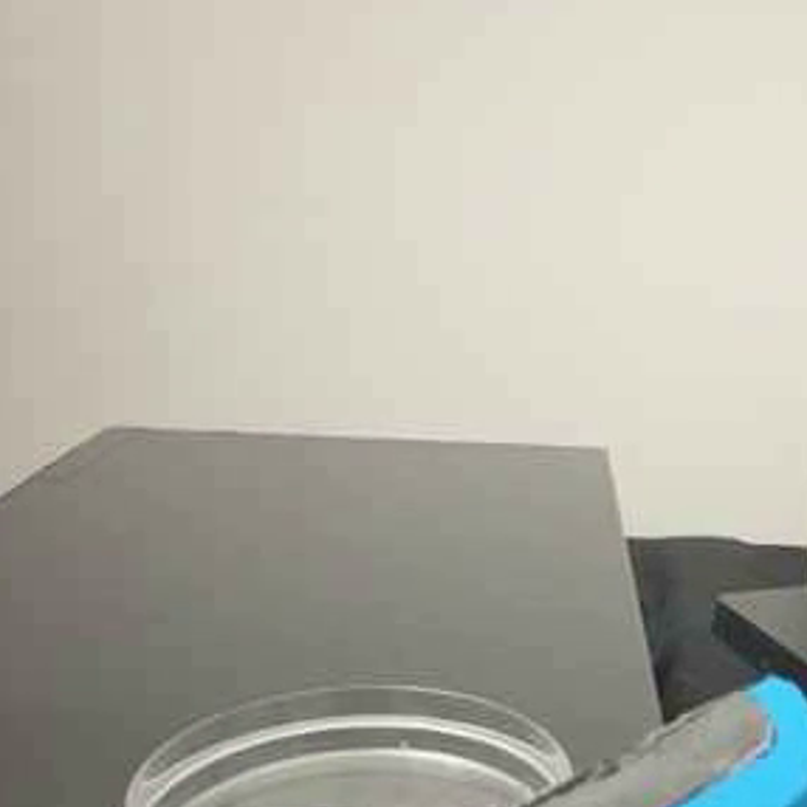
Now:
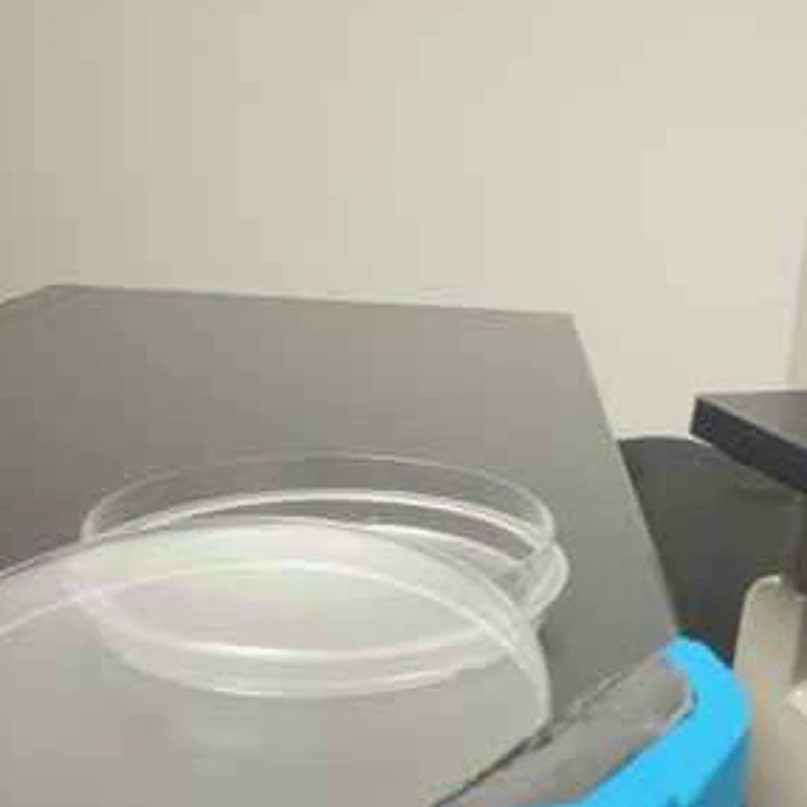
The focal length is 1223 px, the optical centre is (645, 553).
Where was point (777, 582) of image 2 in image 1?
hidden
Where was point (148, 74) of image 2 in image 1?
[210, 195]
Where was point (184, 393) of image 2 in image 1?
[232, 575]
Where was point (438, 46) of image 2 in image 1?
[487, 165]
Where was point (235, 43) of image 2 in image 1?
[293, 165]
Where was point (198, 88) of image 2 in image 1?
[257, 208]
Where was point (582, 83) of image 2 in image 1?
[625, 197]
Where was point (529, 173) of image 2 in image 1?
[573, 283]
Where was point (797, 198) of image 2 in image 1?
out of view
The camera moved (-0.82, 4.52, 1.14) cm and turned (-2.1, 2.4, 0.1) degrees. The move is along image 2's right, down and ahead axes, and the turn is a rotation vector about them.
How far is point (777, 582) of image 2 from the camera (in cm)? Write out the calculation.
Same point in image 1: hidden, so can't triangulate
Depth by eye ≈ 38.4 cm
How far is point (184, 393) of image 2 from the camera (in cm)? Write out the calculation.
Same point in image 1: (232, 575)
Lens distortion: small
Corrected for the turn = (232, 575) rotated by (2.1, -2.4, -0.1) degrees = (174, 531)
Disparity in y = 531 - 393 = 138 px
Pixels from centre = 531 - 553 = -22 px
Depth = (focal length * move down - pixels from centre * move ahead) / disparity = (1223 * 4.52 - (-22) * 1.14) / 138 = (5527.96 - (-25.08)) / 138 = 5553.04 / 138 = 40.2 cm
